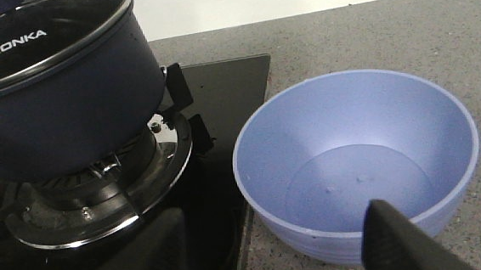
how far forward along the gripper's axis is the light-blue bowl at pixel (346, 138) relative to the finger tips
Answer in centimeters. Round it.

Roughly 21 cm ahead of the tips.

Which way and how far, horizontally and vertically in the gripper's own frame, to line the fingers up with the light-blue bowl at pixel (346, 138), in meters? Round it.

Move the gripper 0.06 m to the right and 0.06 m down.

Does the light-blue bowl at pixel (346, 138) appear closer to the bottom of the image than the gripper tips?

No.

